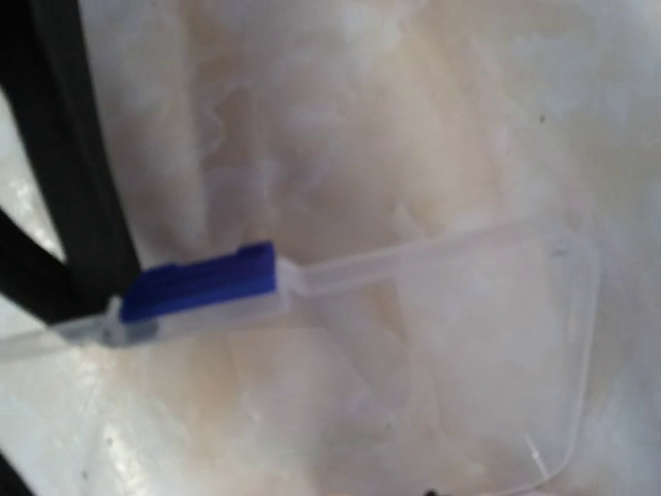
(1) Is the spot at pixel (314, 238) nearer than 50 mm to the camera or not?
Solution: no
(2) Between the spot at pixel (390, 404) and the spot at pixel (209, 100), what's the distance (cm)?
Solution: ~9.3 cm
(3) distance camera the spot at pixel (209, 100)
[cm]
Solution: ~13.9 cm
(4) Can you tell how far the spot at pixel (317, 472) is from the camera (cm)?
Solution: ~12.5 cm
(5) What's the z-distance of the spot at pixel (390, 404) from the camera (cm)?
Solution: ~12.7 cm
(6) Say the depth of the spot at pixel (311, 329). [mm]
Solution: ~130 mm
